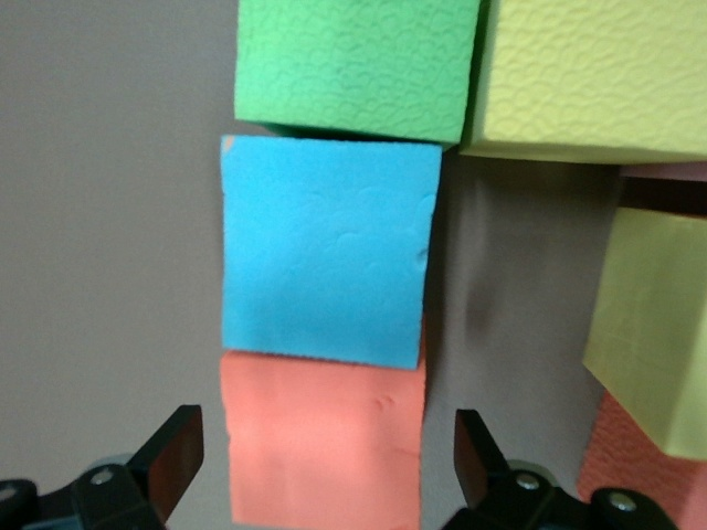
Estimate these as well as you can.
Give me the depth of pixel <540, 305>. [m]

0.169 m

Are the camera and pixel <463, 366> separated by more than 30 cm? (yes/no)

no

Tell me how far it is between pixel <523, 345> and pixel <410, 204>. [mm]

93 mm

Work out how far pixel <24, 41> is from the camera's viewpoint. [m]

0.173 m

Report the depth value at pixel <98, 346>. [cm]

20.1 cm

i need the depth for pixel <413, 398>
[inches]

4.8 in

